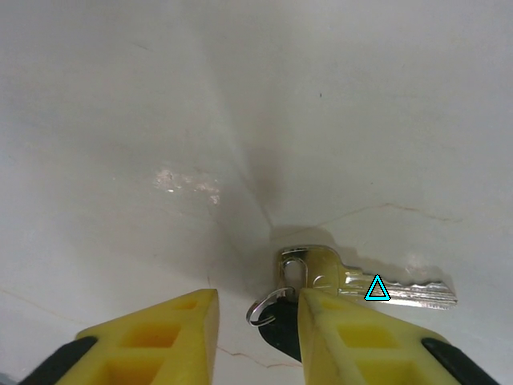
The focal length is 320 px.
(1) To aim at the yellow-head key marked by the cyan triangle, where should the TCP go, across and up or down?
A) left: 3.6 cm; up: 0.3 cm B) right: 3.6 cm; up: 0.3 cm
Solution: B)
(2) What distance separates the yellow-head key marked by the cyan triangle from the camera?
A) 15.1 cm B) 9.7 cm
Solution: B)
